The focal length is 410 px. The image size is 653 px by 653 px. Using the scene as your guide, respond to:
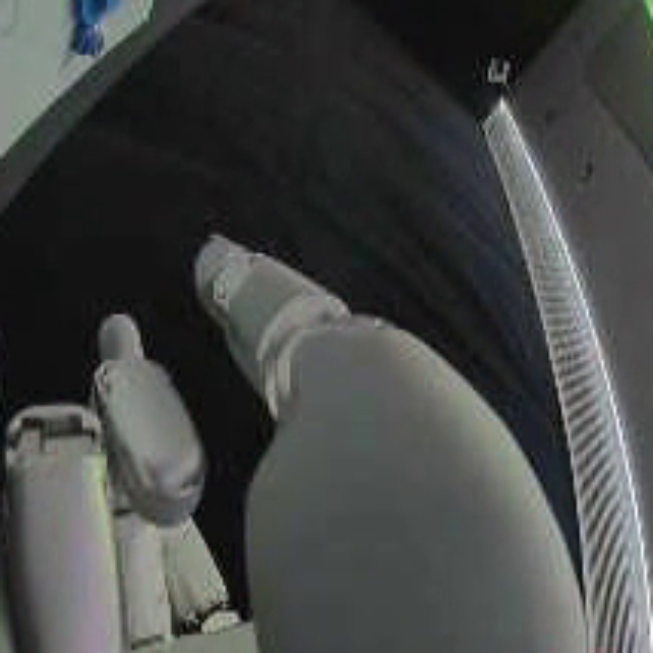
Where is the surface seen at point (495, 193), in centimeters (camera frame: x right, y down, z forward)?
(99.3, -62.3, 231.2)

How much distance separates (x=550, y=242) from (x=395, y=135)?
97.9 cm

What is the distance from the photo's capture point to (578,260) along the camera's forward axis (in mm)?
1872

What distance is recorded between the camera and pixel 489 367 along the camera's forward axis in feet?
4.44

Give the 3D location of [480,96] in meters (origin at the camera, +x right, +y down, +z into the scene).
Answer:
(1.219, -1.420, 2.977)

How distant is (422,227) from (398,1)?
1886 mm

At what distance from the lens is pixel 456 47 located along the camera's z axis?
275.4 cm

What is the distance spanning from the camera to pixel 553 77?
2463 mm

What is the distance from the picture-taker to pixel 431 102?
7.672 ft

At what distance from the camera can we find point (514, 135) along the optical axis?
2.68 meters

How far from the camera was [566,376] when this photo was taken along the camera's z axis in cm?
163.1

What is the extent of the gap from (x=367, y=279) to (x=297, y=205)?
0.24 meters

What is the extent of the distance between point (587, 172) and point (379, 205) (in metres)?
1.45

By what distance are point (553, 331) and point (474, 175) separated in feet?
2.65

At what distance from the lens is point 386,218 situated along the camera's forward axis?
4.323ft

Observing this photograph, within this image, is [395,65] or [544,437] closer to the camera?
[544,437]

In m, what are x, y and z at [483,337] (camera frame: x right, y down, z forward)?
(0.551, 0.021, 1.413)

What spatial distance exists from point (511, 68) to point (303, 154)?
8.164 ft

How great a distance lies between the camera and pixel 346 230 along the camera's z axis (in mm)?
1146
